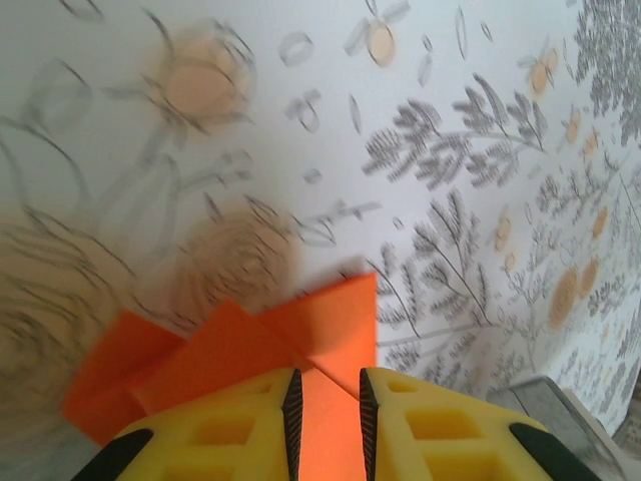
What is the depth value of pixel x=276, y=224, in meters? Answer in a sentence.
Looking through the camera, pixel x=276, y=224 is about 0.090 m away.
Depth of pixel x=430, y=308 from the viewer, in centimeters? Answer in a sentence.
The depth of pixel x=430, y=308 is 14.0 cm.
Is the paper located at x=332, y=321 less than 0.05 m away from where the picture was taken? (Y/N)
N.
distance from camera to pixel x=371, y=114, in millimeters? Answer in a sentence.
Relative to the camera, pixel x=371, y=114 sits at a depth of 100 mm.
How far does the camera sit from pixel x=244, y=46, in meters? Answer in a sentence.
Measured from the camera, pixel x=244, y=46 is 0.075 m away.
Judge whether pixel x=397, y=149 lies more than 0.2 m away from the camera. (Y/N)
N.
